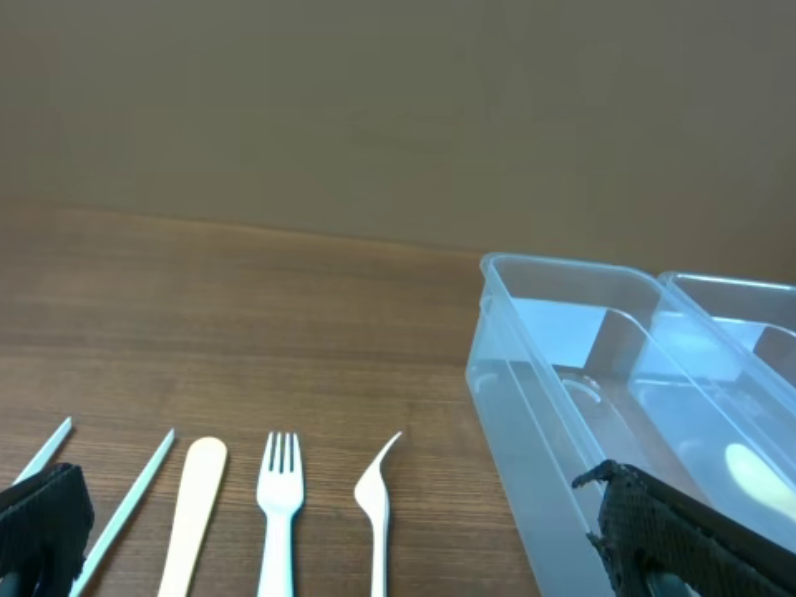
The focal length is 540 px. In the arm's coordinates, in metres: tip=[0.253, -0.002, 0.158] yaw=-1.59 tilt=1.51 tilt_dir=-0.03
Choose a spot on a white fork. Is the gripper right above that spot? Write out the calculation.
White fork: at (282, 490)
Going straight down, the gripper lands: below the image
Gap right in the image ≈ -0.013 m
Gap up in the image ≈ 0.144 m
Image right, in the arm's axes = (cos(yaw), sin(yaw)) = (cos(-1.59), sin(-1.59)) = (-0.019, -1.000)
Image up, in the arm's axes = (-sin(yaw), cos(yaw)) = (1.000, -0.019)
Move = gap right * image right + gap up * image up = -0.013 * (-0.019, -1.000) + 0.144 * (1.000, -0.019) = (0.144, 0.010) m
Goal = tip + move = (0.253, -0.002) + (0.144, 0.010) = (0.397, 0.008) m
Distance to move = sqrt(0.144^2 + 0.010^2) = 0.144 m
Lined up (within 0.02 m)? 0.144 >= 0.02, so no
